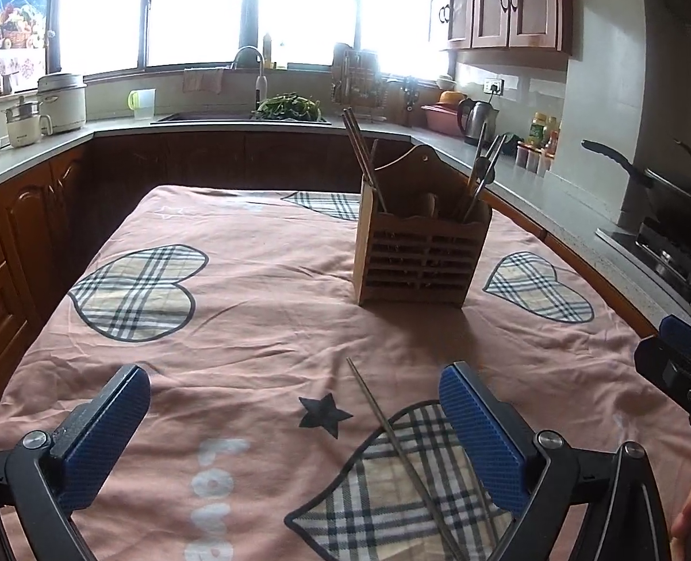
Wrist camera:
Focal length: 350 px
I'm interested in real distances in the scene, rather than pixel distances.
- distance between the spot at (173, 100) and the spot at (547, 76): 1.93 m.
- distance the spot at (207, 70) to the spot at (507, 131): 1.62 m.
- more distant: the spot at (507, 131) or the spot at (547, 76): The spot at (507, 131).
